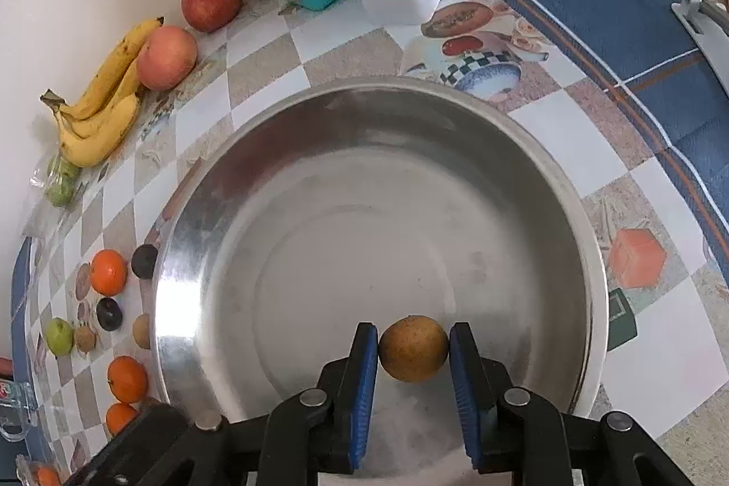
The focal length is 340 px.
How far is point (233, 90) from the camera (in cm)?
23.8
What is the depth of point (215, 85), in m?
0.25
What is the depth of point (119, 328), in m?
0.21
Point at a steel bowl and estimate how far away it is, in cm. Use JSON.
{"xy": [378, 200], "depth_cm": 17.9}
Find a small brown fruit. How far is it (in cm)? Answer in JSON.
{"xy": [412, 344], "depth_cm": 12.4}
